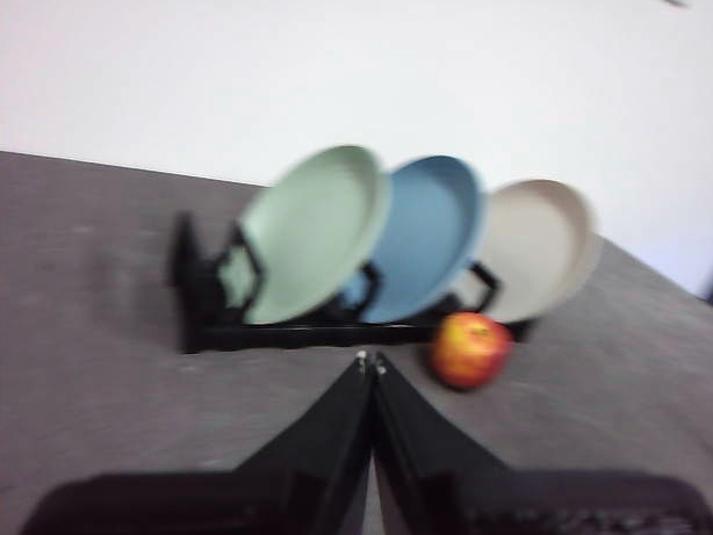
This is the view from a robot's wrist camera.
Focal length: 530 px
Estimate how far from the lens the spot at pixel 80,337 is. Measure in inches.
17.2 in.
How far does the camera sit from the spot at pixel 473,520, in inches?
2.0 in.
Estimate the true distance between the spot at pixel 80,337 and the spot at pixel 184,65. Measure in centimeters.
43.6 cm.
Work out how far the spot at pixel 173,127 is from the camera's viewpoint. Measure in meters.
0.761 m.
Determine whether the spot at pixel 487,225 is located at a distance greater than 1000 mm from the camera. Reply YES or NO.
NO.
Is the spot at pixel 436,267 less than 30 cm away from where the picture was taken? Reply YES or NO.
NO.
